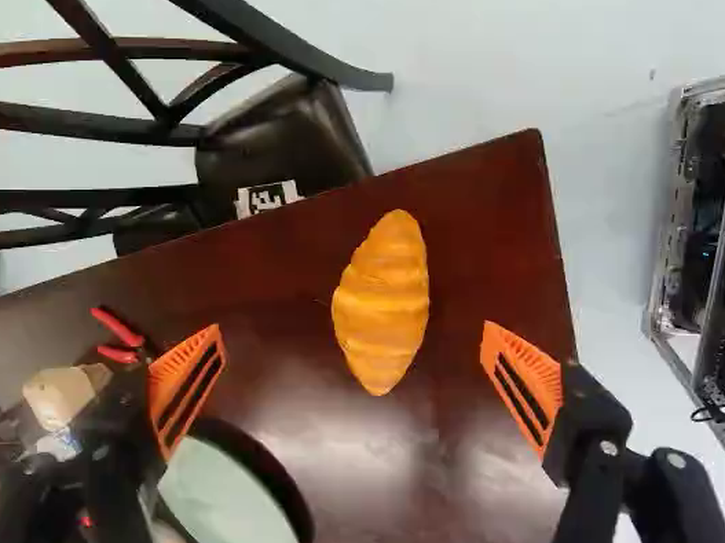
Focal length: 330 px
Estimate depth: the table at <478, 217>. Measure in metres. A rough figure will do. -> 0.21 metres
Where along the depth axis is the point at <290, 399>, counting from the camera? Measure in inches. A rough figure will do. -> 13 inches
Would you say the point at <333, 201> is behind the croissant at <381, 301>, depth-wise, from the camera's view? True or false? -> True
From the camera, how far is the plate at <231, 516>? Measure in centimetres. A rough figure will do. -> 46 centimetres
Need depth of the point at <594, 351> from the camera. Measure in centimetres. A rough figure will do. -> 86 centimetres
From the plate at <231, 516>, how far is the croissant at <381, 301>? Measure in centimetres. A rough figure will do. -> 45 centimetres
